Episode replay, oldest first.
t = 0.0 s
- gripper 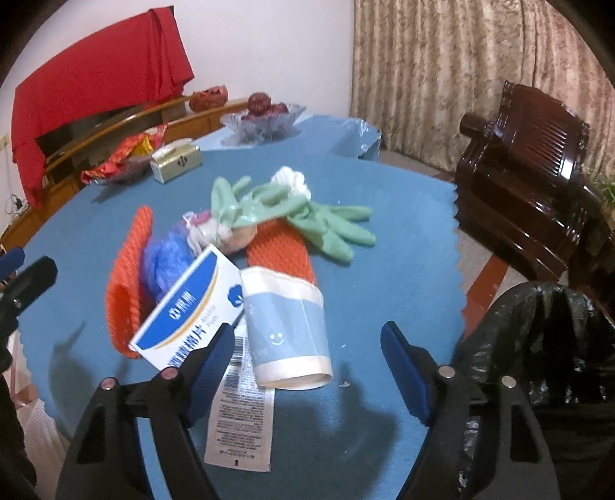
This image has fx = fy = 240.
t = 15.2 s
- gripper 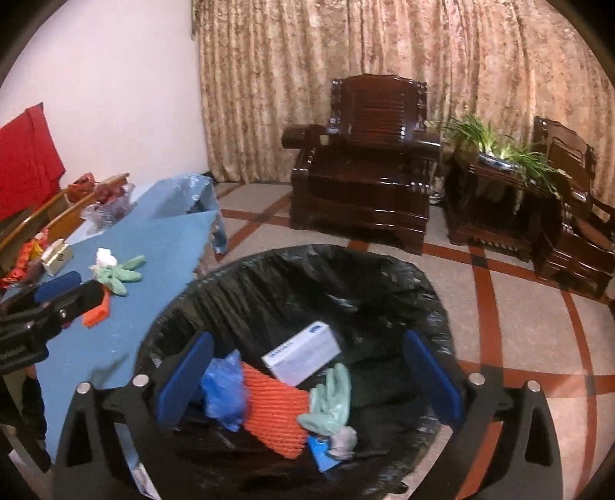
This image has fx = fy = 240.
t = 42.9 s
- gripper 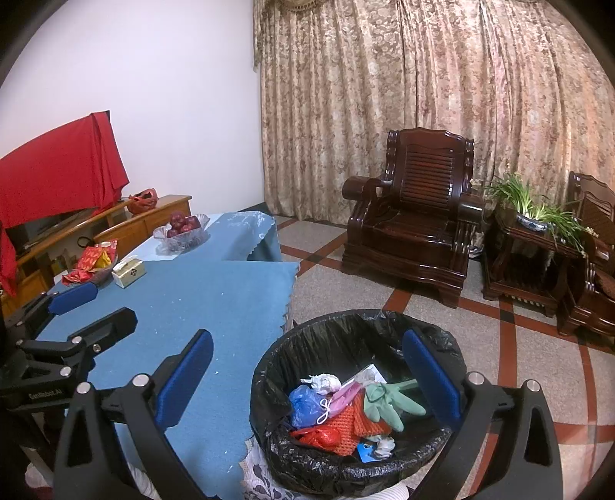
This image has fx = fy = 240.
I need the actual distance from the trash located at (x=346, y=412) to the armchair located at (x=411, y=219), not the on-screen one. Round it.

141 cm

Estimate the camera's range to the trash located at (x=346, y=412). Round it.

38 cm

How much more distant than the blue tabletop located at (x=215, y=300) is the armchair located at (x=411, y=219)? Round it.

91 cm

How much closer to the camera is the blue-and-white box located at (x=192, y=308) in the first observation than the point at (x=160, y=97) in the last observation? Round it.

123 cm

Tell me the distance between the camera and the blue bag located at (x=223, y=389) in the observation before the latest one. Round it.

26 cm

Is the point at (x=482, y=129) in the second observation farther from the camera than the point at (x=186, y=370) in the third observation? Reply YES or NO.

YES

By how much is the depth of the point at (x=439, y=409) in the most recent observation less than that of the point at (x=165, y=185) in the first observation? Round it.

39 cm

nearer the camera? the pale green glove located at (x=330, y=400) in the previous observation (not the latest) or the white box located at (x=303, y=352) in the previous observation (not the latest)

The pale green glove

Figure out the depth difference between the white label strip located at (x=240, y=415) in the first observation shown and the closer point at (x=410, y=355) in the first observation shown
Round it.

6 cm

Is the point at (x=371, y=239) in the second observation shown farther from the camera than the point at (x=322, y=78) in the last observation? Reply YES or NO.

NO

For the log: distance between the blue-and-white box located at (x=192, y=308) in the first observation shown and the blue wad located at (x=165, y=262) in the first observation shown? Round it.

6 cm

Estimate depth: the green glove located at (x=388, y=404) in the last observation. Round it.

33 cm

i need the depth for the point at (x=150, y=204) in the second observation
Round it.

74 cm

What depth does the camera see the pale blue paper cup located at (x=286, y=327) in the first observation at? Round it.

14 cm

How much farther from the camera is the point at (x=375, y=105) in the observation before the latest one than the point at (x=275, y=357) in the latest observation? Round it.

100 cm

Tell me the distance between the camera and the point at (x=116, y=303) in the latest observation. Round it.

57 cm

